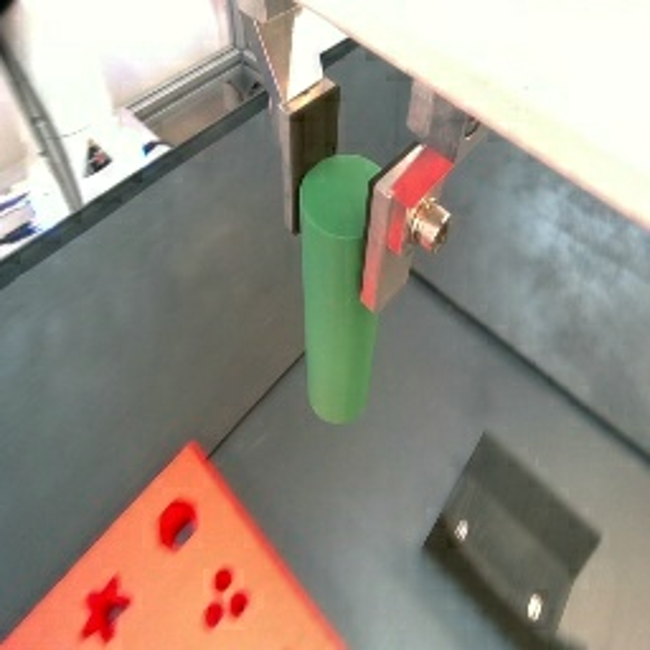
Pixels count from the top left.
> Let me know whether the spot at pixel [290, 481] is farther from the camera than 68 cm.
no
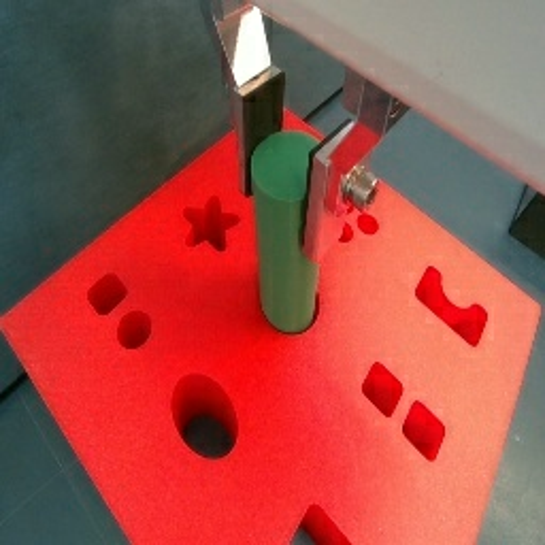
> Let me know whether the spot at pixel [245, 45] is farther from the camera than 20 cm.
no
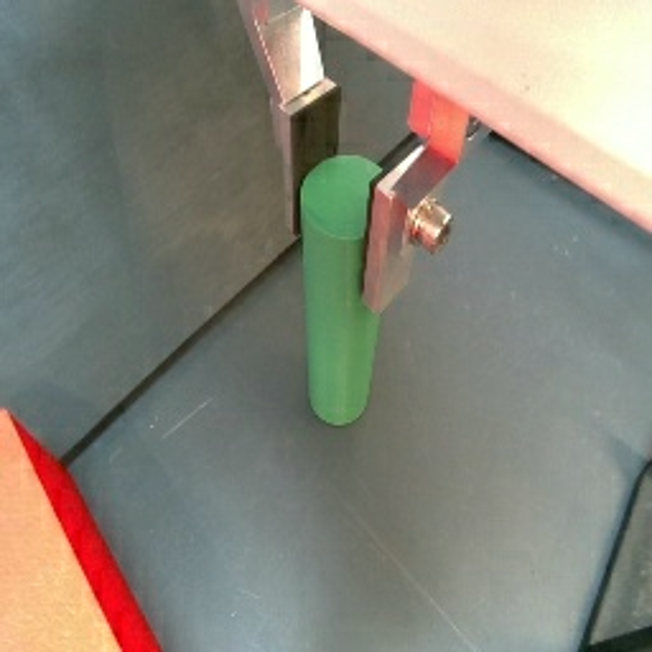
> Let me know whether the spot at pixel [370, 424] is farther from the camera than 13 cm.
yes
